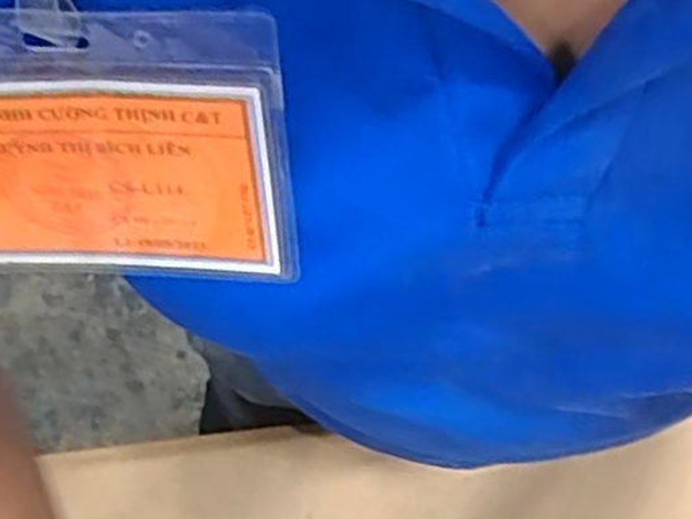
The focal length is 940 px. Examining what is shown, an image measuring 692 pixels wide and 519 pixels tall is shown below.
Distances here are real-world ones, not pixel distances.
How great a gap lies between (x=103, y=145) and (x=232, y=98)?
0.125ft

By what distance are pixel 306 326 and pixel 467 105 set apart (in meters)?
0.09

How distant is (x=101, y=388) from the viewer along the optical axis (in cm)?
137.5

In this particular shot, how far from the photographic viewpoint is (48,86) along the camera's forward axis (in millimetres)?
225

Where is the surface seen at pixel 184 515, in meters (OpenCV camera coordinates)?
(-0.119, 0.189, 0.671)

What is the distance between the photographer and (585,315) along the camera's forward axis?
10.99 inches

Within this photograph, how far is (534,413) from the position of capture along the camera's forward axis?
368 millimetres

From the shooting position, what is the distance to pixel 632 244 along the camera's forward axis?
0.824 feet

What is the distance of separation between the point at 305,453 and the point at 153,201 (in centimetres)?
47.4

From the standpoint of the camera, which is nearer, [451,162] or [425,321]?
[451,162]

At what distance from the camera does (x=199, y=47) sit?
0.21m

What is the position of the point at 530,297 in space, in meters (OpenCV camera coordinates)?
(0.052, 0.012, 0.276)

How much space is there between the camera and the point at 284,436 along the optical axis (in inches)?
27.63

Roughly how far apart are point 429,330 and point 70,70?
134 millimetres

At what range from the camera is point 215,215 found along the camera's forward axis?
25.1cm

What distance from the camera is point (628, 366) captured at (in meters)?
0.30

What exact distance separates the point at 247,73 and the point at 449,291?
3.61 inches

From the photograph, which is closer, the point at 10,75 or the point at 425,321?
the point at 10,75

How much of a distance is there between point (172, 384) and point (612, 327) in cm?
113.5

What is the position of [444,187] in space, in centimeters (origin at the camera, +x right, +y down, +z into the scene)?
(2.5, -1.8, 24.6)
